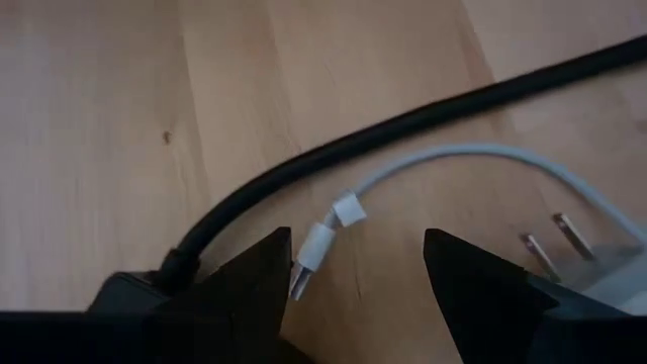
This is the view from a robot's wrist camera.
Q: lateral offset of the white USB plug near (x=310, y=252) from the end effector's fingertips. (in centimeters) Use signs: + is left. 1.6
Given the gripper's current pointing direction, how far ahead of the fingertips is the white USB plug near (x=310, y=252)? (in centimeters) 1.5
